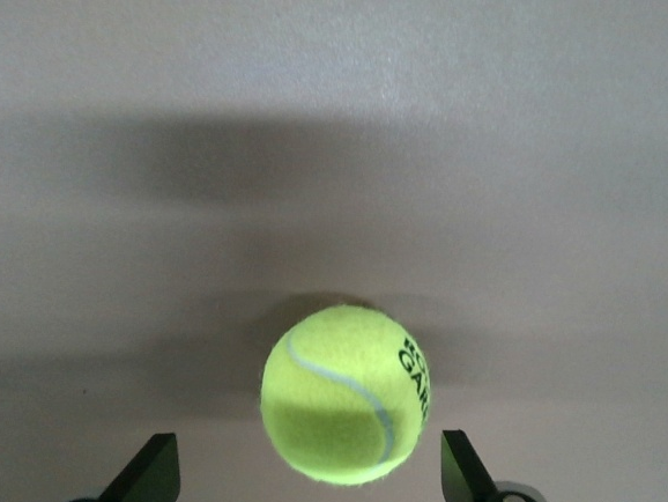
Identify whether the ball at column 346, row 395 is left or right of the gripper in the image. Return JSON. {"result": "right"}
